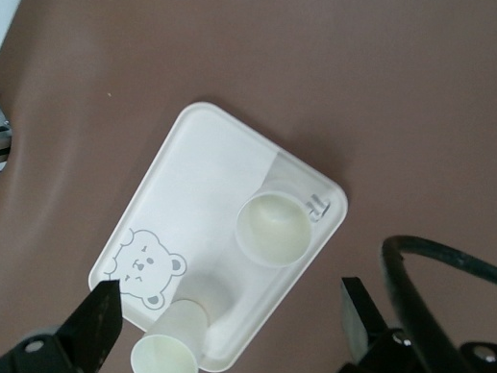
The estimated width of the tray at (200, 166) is 22.2 centimeters.
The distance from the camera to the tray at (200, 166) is 44.1 centimeters.
